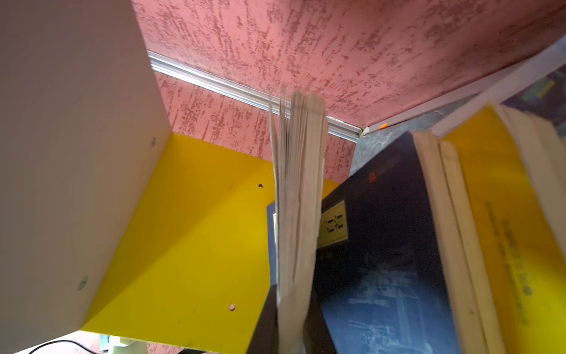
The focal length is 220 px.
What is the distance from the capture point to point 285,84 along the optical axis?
542mm

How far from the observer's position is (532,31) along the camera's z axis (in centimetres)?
24.4

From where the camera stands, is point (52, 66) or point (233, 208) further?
point (233, 208)

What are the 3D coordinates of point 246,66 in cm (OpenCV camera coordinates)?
(-8.4, -24.3, 51.2)

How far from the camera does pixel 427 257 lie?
0.102m

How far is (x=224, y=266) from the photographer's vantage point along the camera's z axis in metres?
0.244

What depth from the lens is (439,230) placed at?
3.89 inches

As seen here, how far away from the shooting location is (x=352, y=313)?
14.5cm

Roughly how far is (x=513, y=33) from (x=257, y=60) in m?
0.398

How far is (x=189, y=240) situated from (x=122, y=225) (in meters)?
0.065

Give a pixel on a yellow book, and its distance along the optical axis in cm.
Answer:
(525, 253), 8.3 cm

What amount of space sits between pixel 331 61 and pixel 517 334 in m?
0.408

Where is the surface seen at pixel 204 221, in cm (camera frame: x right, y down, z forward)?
(-9.1, 4.8, 25.8)

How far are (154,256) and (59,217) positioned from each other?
10.9cm

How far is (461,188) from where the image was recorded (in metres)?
0.108

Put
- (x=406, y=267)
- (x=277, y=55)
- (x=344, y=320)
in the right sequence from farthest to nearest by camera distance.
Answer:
(x=277, y=55) > (x=344, y=320) > (x=406, y=267)

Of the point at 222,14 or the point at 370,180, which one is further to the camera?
the point at 222,14

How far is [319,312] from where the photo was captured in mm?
76
